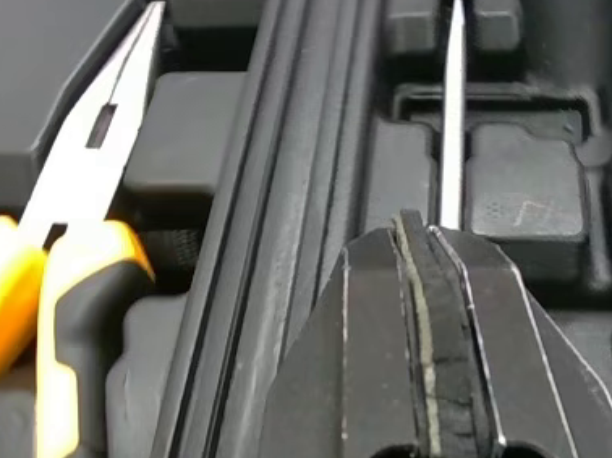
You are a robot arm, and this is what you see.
measured depth of the thin metal shaft at pixel 455,109 (centimeters) = 13.0
depth at the spot at 159,313 (centimeters) = 11.1
the spot at 363,350 depth (from camera) (centimeters) = 6.2
the spot at 525,219 farther than the spot at 520,308 by (centimeters) = 4.5
depth to the spot at 0,21 (centimeters) = 16.5
lens-to-spot at 512,106 distance (centimeters) = 14.2
the spot at 585,41 distance from lens (centimeters) = 14.8
distance from the spot at 512,106 to the thin metal shaft at pixel 455,109 (centimeters) = 2.0
